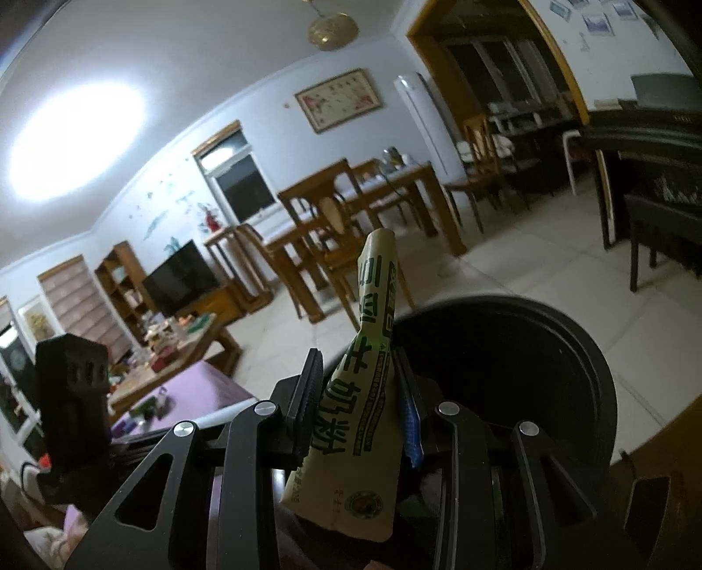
- how far away is the point at (537, 125) from the camera in this shot
In feet, please.
- 7.4 ft
- Using depth, how far is the point at (322, 293) from the point at (537, 125)? In feet, please.
- 10.8 ft
- The point at (167, 178) to the point at (245, 144), how far? In feet, please.
- 4.2 ft
- What is the depth value of the point at (255, 291)? In feet, please.
- 11.4 ft
- How far from the camera would you say the point at (245, 144) is? In feet, please.
- 9.9 ft
- How far does the point at (255, 291) sit from the point at (353, 294)? In feet, please.
- 5.9 ft
- Of the two, the point at (353, 294) and the point at (167, 178), which one is farther back?
- the point at (167, 178)
